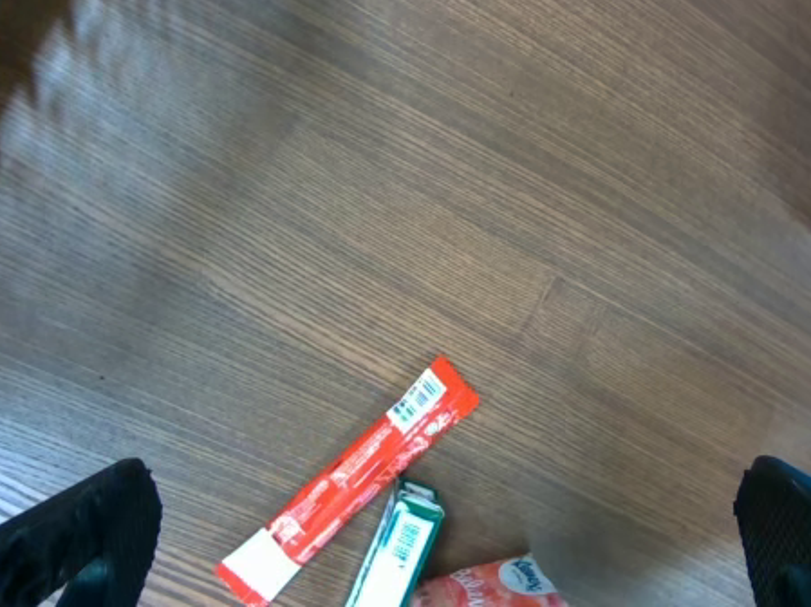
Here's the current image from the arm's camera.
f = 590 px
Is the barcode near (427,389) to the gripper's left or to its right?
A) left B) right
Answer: A) left
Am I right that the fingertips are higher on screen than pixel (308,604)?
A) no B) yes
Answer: B) yes
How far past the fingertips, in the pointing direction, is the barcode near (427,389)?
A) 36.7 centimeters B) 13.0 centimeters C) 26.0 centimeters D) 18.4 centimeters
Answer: D) 18.4 centimeters
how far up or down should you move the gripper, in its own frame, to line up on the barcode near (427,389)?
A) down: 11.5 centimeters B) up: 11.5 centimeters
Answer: A) down: 11.5 centimeters
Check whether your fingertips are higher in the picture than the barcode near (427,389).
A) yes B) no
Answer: B) no
